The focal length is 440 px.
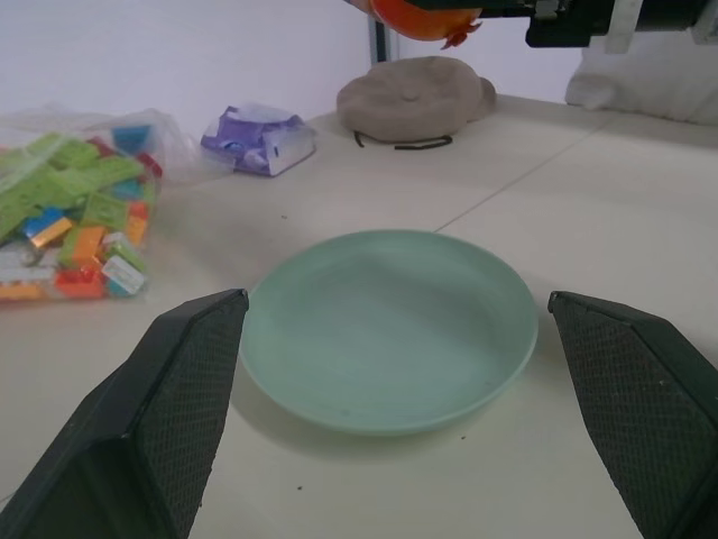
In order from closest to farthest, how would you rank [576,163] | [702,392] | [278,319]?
[702,392], [278,319], [576,163]

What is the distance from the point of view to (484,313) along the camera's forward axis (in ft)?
0.992

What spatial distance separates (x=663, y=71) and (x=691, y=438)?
669 millimetres

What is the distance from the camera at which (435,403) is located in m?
0.245

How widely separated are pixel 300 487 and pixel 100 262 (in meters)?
0.255

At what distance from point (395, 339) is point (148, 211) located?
273mm

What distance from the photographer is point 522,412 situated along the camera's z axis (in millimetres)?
237

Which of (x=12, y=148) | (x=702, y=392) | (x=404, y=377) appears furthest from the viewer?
(x=12, y=148)

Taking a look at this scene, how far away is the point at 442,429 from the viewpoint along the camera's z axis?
0.765 ft

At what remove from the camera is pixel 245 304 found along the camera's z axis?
0.337 ft

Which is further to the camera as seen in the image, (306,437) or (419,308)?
(419,308)

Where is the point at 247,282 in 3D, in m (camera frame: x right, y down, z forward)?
(-0.093, 0.008, 0.365)

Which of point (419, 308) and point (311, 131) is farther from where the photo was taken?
point (311, 131)

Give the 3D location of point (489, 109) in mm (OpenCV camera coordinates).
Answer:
(196, -249, 673)

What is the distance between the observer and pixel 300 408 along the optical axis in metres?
0.234

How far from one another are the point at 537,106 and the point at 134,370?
0.747 metres

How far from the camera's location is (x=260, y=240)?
0.420 metres

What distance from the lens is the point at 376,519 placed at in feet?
0.649

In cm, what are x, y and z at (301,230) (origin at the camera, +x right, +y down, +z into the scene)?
(-5.7, -4.1, 43.0)

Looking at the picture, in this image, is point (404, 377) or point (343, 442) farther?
point (404, 377)

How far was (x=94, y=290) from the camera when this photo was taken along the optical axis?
35.9 cm

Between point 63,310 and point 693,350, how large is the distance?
41.1 cm

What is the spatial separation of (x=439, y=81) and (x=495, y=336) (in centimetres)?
49.2
